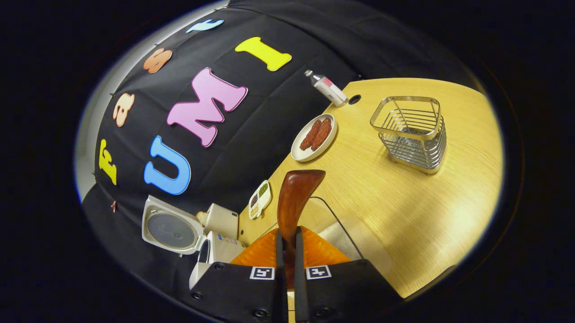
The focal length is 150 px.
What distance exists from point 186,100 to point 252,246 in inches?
29.36

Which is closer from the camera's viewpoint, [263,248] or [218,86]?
[263,248]

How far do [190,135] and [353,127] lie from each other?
0.691 metres

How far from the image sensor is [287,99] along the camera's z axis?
0.619 meters

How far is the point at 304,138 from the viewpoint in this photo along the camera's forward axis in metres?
0.532

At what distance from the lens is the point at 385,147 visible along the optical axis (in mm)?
241

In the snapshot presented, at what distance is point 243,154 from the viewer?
2.194 ft

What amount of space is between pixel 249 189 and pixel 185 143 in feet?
1.439

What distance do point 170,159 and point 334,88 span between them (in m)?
0.836

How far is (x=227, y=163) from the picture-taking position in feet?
2.188

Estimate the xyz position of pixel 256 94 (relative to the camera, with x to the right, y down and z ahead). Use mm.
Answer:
(-148, -364, 580)

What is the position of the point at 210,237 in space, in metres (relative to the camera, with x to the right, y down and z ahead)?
(-0.223, 0.239, 0.320)

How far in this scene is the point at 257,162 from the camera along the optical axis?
699 mm

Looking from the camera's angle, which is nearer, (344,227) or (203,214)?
(344,227)

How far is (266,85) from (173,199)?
2.908ft

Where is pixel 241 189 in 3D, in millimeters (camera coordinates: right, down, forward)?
(-253, 147, 729)

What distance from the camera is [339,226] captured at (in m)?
0.233

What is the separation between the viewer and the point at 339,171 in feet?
1.051

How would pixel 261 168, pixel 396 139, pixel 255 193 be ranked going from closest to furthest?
pixel 396 139
pixel 255 193
pixel 261 168

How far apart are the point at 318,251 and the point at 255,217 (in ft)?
1.599

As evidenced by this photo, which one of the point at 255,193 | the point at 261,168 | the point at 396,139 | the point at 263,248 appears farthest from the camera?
the point at 261,168

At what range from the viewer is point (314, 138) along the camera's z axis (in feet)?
1.574

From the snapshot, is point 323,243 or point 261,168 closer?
point 323,243
